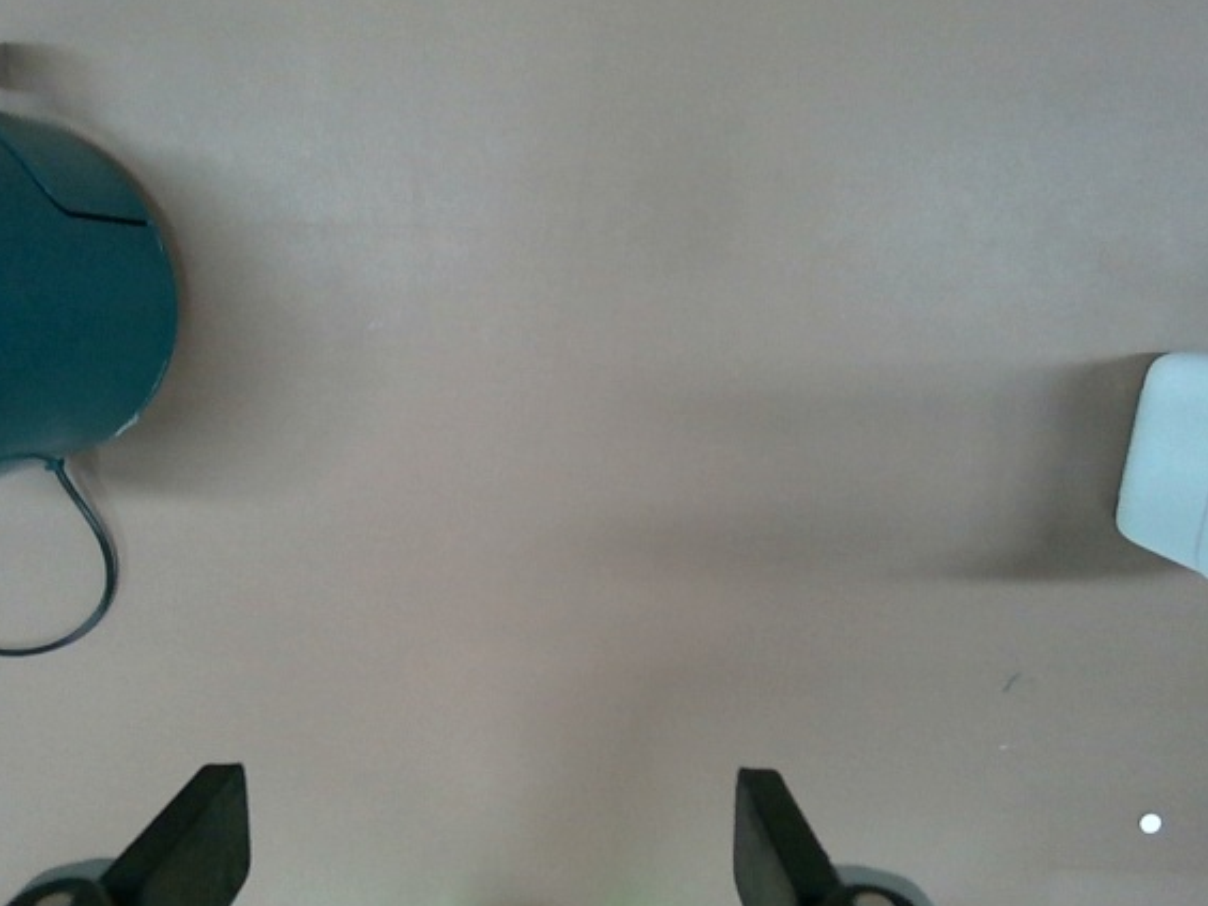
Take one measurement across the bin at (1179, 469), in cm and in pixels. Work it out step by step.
Actual span ≈ 14.1 cm
Edges: (1168, 355), (1168, 558)
Apparent span = 558 − 355 = 203 px
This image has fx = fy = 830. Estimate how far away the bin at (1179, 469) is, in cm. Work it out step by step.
Depth = focal length × actual span ÷ apparent span = 830 × 14.1 ÷ 203 = 57.7 cm
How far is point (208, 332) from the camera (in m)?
0.60
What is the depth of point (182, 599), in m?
0.65
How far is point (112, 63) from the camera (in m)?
0.55
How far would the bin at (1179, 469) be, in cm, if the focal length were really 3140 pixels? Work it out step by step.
Depth = focal length × actual span ÷ apparent span = 3140 × 14.1 ÷ 203 = 218.1 cm
